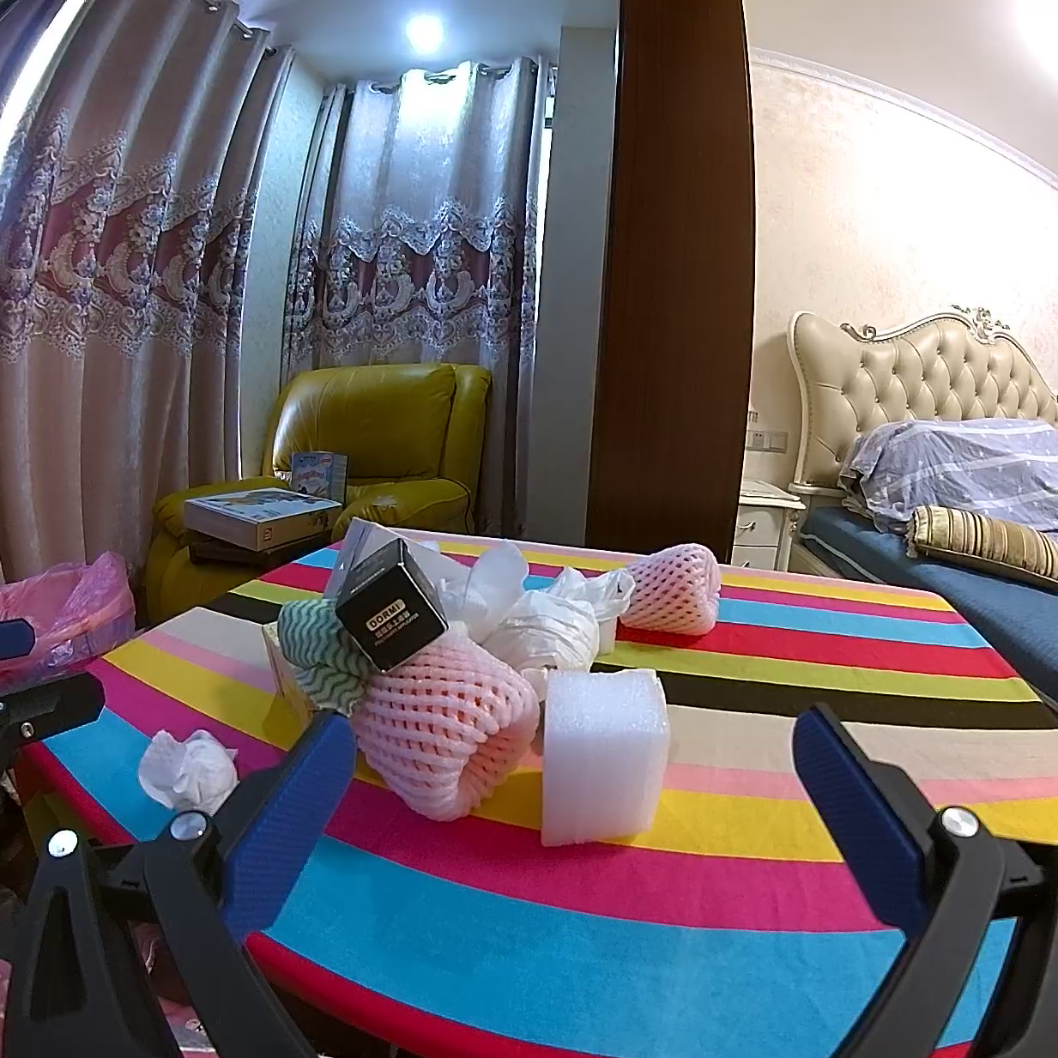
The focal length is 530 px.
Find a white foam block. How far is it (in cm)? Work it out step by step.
Location: (607, 734)
Edges: (543, 756), (667, 758)
Apparent size = sqrt((667 - 543)^2 + (758 - 756)^2) = 124 px
Real size ≈ 5.1 cm
Distance = focal length * real size / apparent size = 530 * 5.1 / 124 = 21.8 cm
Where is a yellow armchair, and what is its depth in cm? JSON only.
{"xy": [407, 427], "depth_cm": 161.8}
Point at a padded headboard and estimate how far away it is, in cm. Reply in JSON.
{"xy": [946, 365], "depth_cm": 171.9}
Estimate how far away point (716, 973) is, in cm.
14.8
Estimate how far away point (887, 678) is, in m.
0.357
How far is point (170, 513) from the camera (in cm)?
115.1
